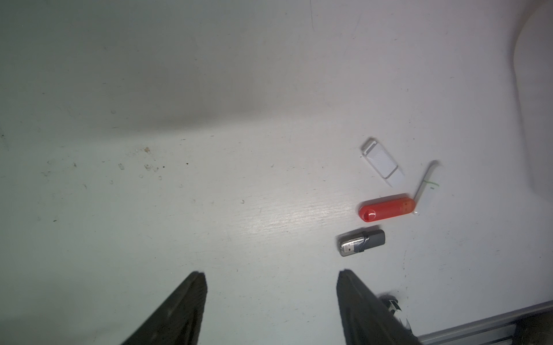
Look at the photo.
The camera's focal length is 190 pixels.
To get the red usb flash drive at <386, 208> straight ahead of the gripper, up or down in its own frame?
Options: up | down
down

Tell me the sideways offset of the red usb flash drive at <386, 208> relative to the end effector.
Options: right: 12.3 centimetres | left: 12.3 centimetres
right: 12.3 centimetres

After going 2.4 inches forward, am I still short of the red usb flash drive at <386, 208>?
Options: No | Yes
Yes

